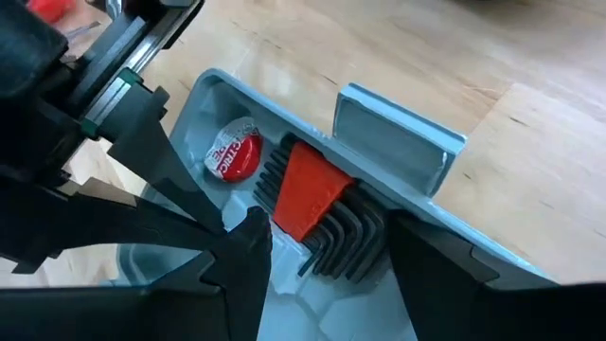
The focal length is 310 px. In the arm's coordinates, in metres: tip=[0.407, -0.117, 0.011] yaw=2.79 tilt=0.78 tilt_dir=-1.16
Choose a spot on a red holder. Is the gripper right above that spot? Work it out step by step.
Red holder: at (308, 193)
Spot straight below the gripper: (343, 224)
Offset right in the image ≈ -0.014 m
Offset up in the image ≈ 0.012 m
Image right, in the arm's axes = (cos(yaw), sin(yaw)) = (cos(2.79), sin(2.79)) = (-0.939, 0.344)
Image up, in the arm's axes = (-sin(yaw), cos(yaw)) = (-0.344, -0.939)
Move = offset right × image right + offset up × image up = -0.014 × (-0.939, 0.344) + 0.012 × (-0.344, -0.939) = (0.009, -0.016) m
Goal = tip + move = (0.407, -0.117) + (0.009, -0.016) = (0.416, -0.133) m
Distance to move = √(0.009² + (-0.016)²) = 0.018 m
Lined up (within 0.02 m)? 0.018 < 0.02, so yes
